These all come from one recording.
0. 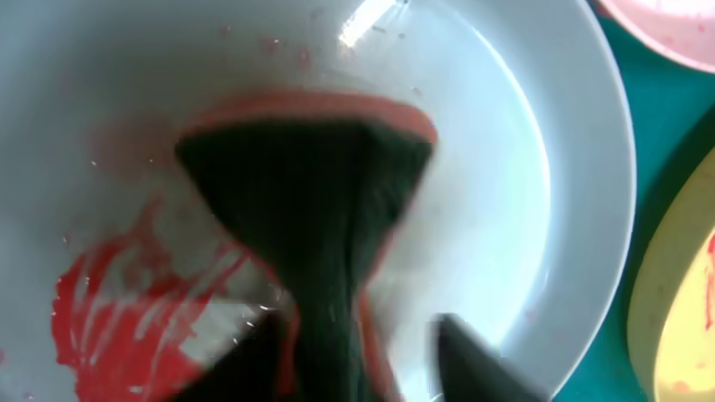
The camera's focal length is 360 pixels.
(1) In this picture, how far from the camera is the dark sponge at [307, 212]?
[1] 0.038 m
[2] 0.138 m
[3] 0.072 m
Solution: 3
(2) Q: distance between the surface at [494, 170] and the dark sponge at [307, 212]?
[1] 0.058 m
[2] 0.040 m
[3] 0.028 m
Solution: 1
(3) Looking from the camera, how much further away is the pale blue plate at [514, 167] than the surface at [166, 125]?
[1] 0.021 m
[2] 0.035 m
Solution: 1
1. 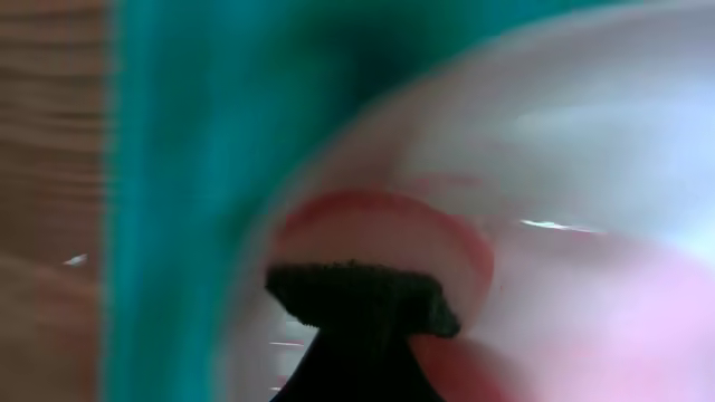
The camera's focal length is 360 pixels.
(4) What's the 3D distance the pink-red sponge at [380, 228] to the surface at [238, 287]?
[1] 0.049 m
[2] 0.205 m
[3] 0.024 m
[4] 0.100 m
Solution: 1
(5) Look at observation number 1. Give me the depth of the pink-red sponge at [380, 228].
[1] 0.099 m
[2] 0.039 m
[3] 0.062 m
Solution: 1
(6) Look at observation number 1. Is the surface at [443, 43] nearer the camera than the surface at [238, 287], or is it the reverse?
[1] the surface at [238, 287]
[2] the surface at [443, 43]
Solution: 2
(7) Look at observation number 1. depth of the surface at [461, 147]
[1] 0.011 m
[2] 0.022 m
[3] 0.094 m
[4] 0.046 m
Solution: 3
